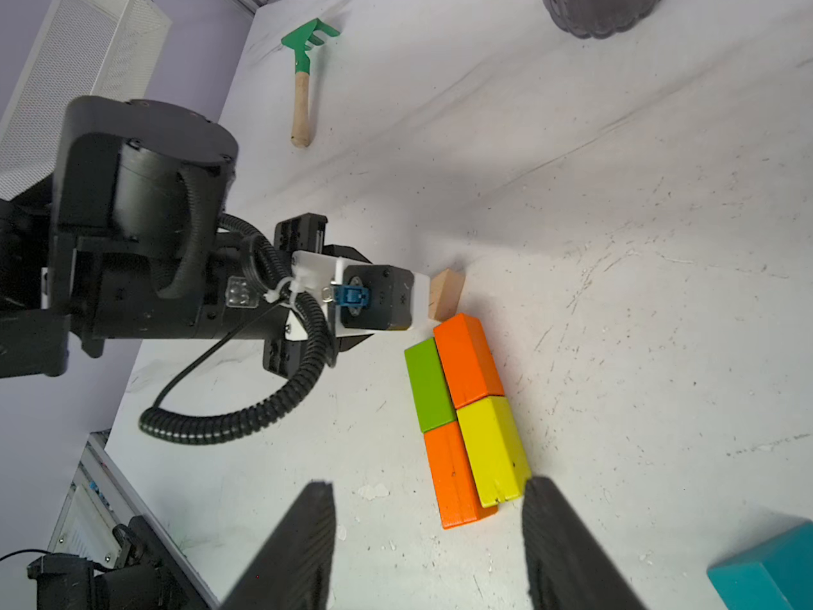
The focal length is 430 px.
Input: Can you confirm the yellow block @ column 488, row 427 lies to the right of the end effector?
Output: Yes
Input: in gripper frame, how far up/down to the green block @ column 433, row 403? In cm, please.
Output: 14.7 cm down
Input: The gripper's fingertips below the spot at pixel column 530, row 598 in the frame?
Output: No
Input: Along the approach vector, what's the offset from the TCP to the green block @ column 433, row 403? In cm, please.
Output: 18.1 cm
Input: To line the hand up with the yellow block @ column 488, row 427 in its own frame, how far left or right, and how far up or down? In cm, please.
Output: 4.3 cm to the right; 14.1 cm down
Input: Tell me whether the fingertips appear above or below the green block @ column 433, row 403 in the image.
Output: Below
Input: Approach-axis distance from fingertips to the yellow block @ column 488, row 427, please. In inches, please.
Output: 6.0 in
